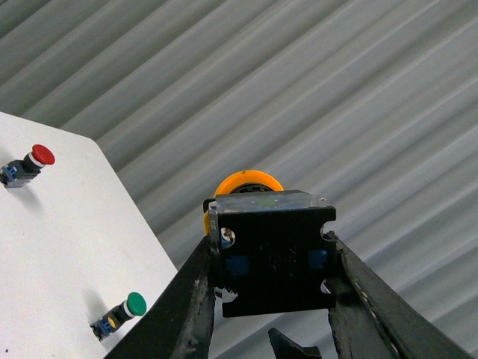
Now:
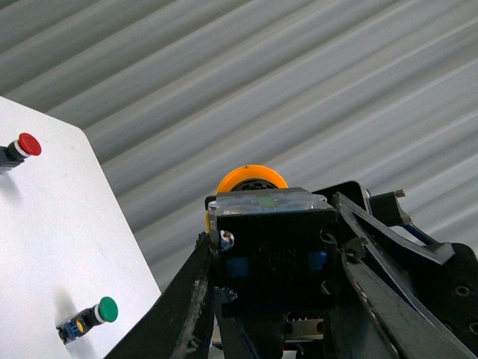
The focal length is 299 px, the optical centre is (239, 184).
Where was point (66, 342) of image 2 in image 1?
[101, 339]
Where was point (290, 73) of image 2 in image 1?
[290, 56]
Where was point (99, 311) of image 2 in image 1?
[128, 306]
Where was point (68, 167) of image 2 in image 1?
[84, 175]
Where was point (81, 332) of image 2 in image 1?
[114, 328]
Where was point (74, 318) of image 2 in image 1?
[105, 316]
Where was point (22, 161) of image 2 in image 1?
[39, 171]
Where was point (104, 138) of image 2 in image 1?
[116, 146]
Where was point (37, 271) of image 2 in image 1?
[65, 274]
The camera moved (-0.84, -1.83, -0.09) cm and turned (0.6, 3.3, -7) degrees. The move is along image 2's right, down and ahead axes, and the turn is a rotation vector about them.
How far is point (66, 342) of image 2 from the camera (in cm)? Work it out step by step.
In image 1: (101, 339)
Lens distortion: small
Corrected for the turn = (101, 339) rotated by (-0.6, -3.3, 7) degrees = (60, 328)
Parallax in y = 328 - 342 = -14 px
Pixels from centre = 328 - 184 = 144 px
Depth = (focal length * move down - pixels from centre * move ahead) / parallax = (299 * (-1.83) - 144 * (-0.09)) / (-14) = (-547.17 - (-12.96)) / (-14) = -534.21 / (-14) = 38.2 cm
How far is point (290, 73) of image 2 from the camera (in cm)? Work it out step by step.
In image 1: (290, 56)
Lens distortion: small
Corrected for the turn = (290, 56) rotated by (-0.6, -3.3, 7) degrees = (287, 67)
Parallax in y = 67 - 73 = -6 px, too small to triangulate
Depth by eye: about 96.4 cm
